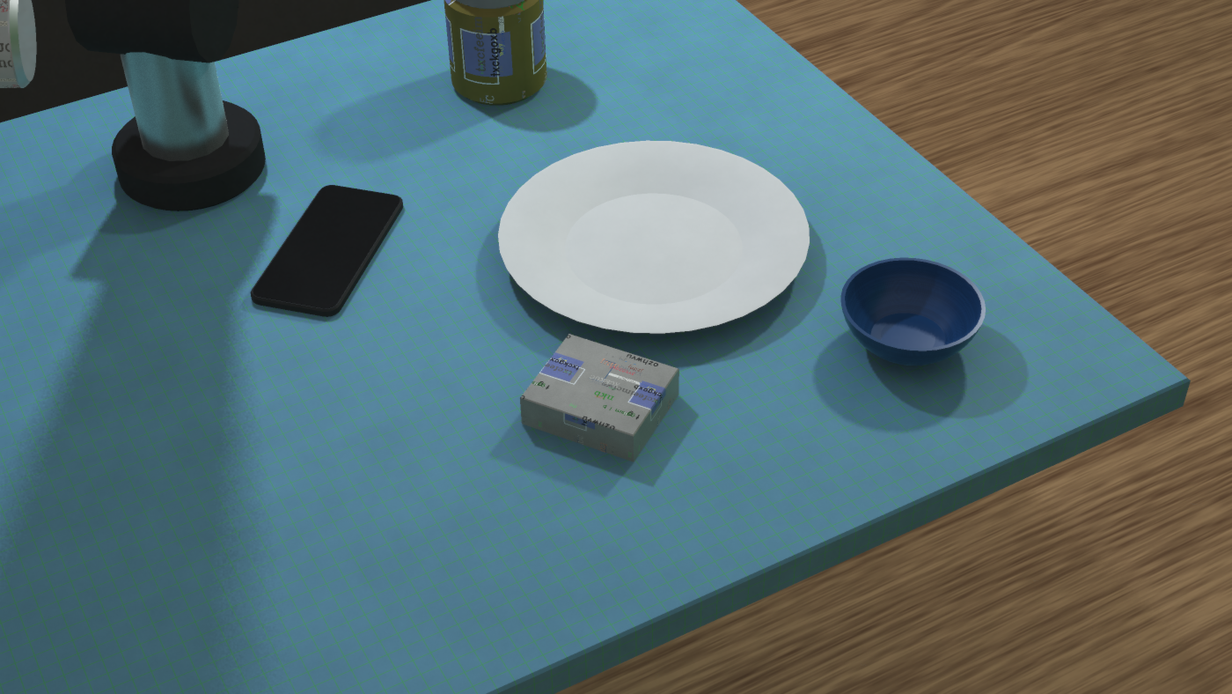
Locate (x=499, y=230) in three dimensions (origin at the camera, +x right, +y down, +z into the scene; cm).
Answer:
(-9.3, -9.3, 132.2)

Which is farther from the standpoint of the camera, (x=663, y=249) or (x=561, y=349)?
(x=663, y=249)

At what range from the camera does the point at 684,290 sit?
129.0 centimetres

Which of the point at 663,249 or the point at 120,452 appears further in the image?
the point at 663,249

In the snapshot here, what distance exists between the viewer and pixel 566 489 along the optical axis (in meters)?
1.140

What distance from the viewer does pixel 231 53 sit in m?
1.767

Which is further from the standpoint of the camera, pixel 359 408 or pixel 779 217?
pixel 779 217

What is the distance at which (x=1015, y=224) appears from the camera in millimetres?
2491

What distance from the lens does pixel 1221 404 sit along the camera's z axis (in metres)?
2.197

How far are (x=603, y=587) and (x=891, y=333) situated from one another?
0.322 meters

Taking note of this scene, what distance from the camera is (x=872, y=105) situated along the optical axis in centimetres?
273.1

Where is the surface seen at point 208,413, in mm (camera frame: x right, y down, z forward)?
(-295, 48, 1201)

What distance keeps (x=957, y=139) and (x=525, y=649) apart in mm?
1801

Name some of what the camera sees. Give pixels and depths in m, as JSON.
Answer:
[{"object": "plate", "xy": [654, 237], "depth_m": 1.339}, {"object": "box", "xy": [600, 397], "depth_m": 1.168}]

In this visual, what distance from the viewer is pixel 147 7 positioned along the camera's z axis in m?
1.266

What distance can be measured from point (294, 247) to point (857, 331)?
17.91 inches

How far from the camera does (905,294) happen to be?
4.158ft

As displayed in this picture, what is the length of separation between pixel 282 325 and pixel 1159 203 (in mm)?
1666
